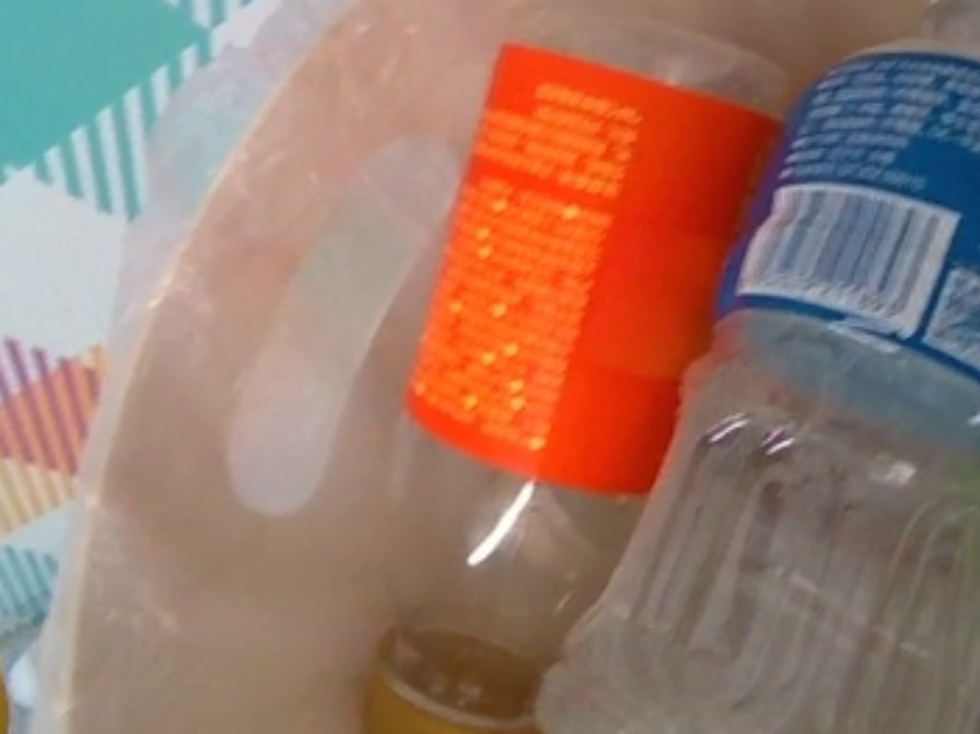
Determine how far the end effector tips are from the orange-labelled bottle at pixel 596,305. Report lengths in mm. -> The fingertips are 106mm from the orange-labelled bottle at pixel 596,305.
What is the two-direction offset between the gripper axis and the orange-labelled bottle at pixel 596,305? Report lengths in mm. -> To line the gripper up with the orange-labelled bottle at pixel 596,305 in its own frame, it should move 10mm right and 22mm down.
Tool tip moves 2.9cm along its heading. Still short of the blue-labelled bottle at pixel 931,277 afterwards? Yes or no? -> yes
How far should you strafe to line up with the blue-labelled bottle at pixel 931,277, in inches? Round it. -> About 2in right.
